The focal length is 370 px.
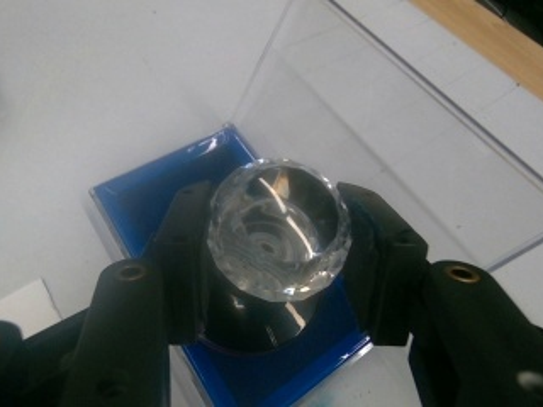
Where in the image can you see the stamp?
(279, 233)

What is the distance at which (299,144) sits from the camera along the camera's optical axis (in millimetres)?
233

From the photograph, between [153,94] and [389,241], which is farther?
[153,94]

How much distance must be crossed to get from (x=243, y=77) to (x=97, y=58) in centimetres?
10.1

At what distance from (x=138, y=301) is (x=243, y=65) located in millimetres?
230

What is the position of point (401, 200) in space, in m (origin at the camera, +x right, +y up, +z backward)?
(0.076, 0.002, -0.225)

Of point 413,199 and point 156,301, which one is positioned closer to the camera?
point 156,301

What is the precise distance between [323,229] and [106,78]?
0.681 ft

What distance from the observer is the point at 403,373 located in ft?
0.576

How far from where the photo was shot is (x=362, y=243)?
3.55 inches

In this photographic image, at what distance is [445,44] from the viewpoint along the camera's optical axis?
30.7 cm

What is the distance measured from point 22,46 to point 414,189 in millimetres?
275

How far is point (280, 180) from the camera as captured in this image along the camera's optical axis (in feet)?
0.322

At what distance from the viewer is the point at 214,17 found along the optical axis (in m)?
0.283

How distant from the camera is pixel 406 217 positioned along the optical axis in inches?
8.63

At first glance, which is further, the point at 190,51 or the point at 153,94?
the point at 190,51

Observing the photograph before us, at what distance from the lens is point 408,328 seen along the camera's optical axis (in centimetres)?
8.3

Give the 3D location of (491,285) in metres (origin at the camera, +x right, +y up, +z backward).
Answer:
(0.040, -0.015, -0.070)
